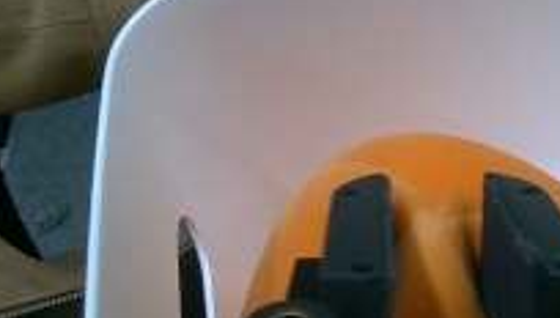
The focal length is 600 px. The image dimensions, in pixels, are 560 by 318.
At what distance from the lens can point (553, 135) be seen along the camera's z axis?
0.241 metres

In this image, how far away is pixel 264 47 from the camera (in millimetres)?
185

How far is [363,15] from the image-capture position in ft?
0.600

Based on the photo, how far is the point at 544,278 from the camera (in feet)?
0.229

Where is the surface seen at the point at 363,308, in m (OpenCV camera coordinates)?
(0.011, 0.019, 0.074)

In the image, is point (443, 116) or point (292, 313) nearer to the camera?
point (292, 313)

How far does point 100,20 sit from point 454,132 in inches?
8.49

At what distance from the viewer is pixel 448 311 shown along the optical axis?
3.68 inches

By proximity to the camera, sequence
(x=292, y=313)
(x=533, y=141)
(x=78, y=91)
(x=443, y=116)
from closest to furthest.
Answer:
(x=292, y=313) → (x=443, y=116) → (x=533, y=141) → (x=78, y=91)

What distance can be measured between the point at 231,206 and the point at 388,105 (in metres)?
0.065

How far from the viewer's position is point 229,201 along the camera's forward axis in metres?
0.206

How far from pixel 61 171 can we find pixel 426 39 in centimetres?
105.6

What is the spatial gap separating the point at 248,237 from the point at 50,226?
940mm

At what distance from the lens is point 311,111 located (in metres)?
0.206

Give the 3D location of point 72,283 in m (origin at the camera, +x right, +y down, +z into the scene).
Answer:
(-0.097, 0.060, 0.303)

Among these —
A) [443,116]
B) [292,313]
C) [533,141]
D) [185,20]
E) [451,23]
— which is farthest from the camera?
[533,141]

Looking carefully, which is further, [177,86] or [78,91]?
[78,91]

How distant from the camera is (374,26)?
0.187m

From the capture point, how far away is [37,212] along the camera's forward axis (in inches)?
43.42

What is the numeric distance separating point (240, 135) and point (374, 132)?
0.167 ft

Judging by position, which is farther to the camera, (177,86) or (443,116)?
(443,116)

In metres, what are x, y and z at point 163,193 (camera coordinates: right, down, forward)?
(-0.032, 0.010, 0.175)
